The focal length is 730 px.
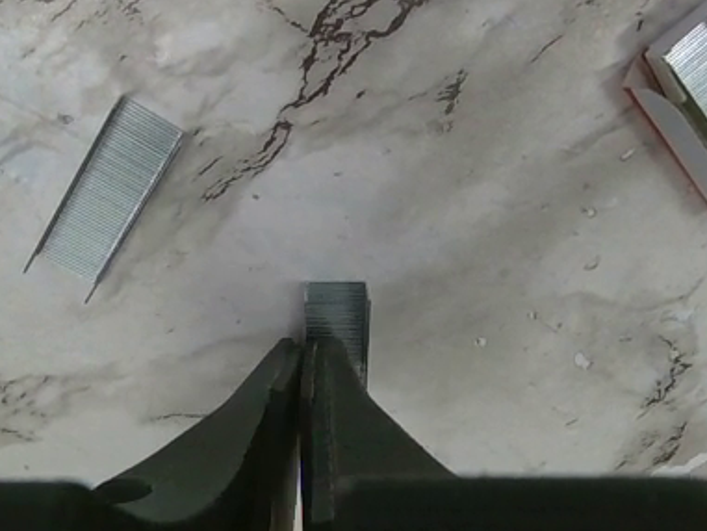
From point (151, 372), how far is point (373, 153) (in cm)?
6.5

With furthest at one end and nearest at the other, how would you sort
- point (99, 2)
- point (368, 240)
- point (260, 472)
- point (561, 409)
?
point (561, 409)
point (368, 240)
point (99, 2)
point (260, 472)

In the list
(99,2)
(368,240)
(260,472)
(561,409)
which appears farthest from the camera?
(561,409)

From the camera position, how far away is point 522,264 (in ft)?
0.48

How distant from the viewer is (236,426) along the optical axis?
0.10 m

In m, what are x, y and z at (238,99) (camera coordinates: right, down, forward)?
(-0.020, -0.029, 0.126)

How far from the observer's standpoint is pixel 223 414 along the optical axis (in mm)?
100

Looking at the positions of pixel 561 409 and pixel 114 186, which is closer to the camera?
pixel 114 186

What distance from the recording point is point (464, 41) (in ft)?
0.41

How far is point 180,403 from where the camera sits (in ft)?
0.51

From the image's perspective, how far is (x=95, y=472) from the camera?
0.16m

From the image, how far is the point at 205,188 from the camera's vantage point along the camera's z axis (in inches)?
5.25

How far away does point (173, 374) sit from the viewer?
15.2 centimetres

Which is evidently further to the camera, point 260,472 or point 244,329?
point 244,329

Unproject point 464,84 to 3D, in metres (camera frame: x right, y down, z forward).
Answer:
(0.020, -0.032, 0.128)

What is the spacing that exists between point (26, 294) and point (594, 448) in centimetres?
12.9

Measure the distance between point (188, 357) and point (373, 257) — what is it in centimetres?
4.4

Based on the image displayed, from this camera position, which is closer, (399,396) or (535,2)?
(535,2)

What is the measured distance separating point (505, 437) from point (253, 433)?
0.294ft

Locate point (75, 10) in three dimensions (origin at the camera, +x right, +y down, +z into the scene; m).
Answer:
(-0.045, -0.042, 0.117)

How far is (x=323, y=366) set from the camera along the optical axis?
12.2 cm

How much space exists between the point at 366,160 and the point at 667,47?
0.06m

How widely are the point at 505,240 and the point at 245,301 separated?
0.173ft
